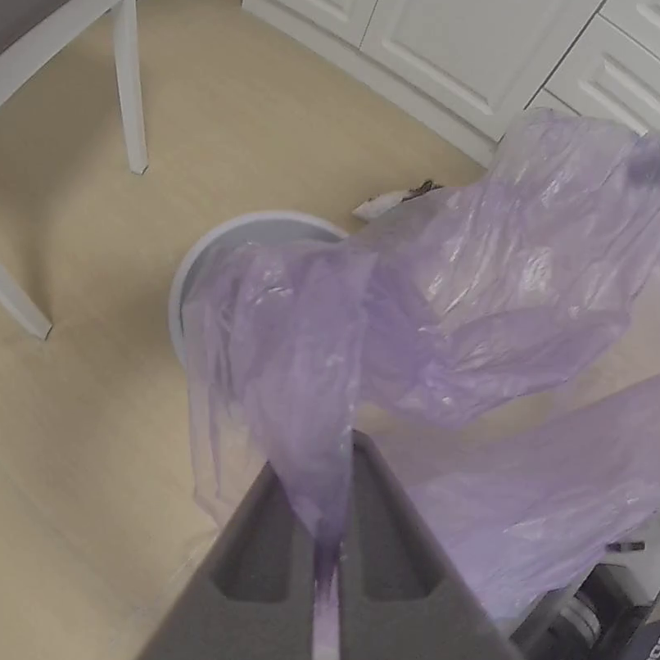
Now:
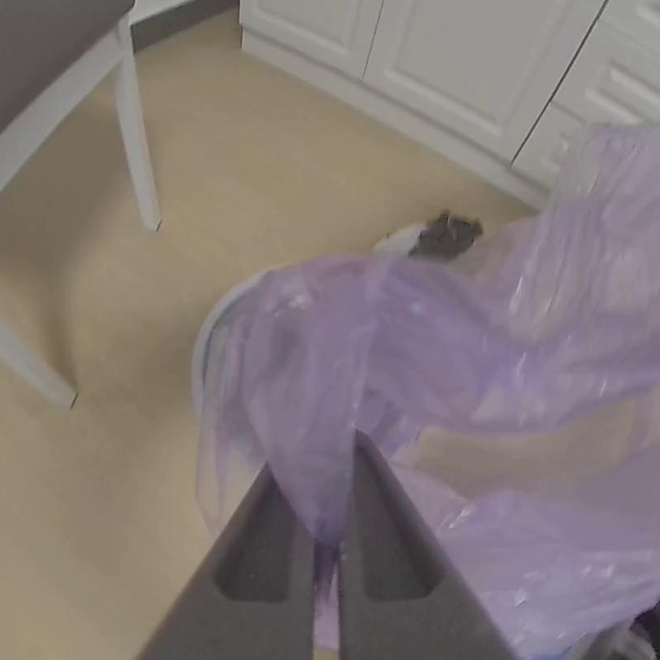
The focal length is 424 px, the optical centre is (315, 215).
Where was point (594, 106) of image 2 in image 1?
[584, 95]
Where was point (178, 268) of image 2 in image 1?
[160, 212]
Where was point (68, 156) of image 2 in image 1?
[59, 96]
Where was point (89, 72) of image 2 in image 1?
[90, 7]
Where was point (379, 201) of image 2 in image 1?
[364, 166]
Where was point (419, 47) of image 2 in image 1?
[419, 20]
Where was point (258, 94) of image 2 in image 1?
[254, 51]
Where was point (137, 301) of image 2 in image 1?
[118, 242]
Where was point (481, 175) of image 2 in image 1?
[466, 153]
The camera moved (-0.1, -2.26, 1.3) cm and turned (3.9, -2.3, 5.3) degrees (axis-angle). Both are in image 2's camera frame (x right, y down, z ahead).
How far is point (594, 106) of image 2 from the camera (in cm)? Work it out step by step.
In image 1: (584, 95)
Lens distortion: too large to triangulate
Depth by eye ≈ 70.6 cm
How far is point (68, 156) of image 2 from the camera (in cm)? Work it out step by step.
In image 1: (59, 96)
Lens distortion: too large to triangulate
Depth by eye ≈ 82.5 cm
